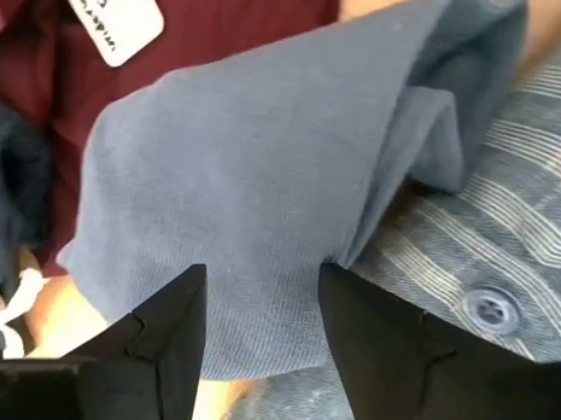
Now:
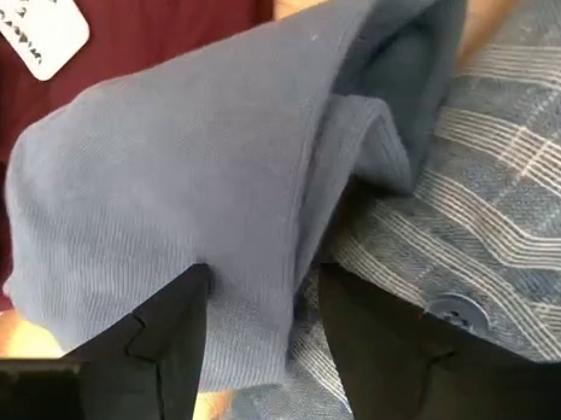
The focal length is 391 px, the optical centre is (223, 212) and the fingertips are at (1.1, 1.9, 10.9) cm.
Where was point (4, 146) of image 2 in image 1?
[69, 124]
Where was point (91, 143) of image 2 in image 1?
[165, 124]
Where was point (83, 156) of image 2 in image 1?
[158, 137]
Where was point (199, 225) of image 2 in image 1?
[261, 206]
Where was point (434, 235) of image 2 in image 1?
[478, 233]
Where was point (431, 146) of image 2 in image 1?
[479, 155]
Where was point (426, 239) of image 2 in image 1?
[469, 236]
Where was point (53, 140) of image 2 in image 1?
[130, 121]
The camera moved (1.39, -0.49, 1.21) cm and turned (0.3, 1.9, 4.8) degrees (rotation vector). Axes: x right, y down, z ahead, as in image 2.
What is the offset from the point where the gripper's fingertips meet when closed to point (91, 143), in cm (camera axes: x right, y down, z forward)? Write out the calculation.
Same point in image 1: (165, 124)
Lens distortion: small
Corrected for the turn = (165, 124) rotated by (-0.3, -1.9, -4.8) degrees = (145, 131)
Shift in x = 145 - 91 = 54 px
Pixels from centre = 145 - 223 = -78 px
Depth = (focal length * move right - pixels from centre * move ahead) / shift = (391 * 1.39 - (-78) * 1.21) / 54 = (543.49 - (-94.38)) / 54 = 637.87 / 54 = 11.8 cm
Right of the camera = (x - centre x) * depth / focal length = (91 - 223) * 11.8 / 391 = -4.0 cm
Down from the camera = (y - centre y) * depth / focal length = (143 - 212) * 11.8 / 391 = -2.1 cm
From the fingertips = (right, down, depth) - fingertips = (-4.0, -2.1, 11.8) - (1.1, 1.9, 10.9) = (-5.1, -4.0, 0.9) cm
Between the fingers? no
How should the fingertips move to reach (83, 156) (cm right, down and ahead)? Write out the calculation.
Same point in image 1: (158, 137)
Lens distortion: small
Corrected for the turn = (158, 137) rotated by (-0.3, -1.9, -4.8) degrees = (139, 145)
Shift in x = 139 - 83 = 56 px
Pixels from centre = 139 - 223 = -84 px
Depth = (focal length * move right - pixels from centre * move ahead) / shift = (391 * 1.39 - (-84) * 1.21) / 56 = (543.49 - (-101.64)) / 56 = 645.13 / 56 = 11.5 cm
Right of the camera = (x - centre x) * depth / focal length = (83 - 223) * 11.5 / 391 = -4.1 cm
Down from the camera = (y - centre y) * depth / focal length = (156 - 212) * 11.5 / 391 = -1.6 cm
From the fingertips = (right, down, depth) - fingertips = (-4.1, -1.6, 11.5) - (1.1, 1.9, 10.9) = (-5.2, -3.5, 0.6) cm
Between the fingers? no
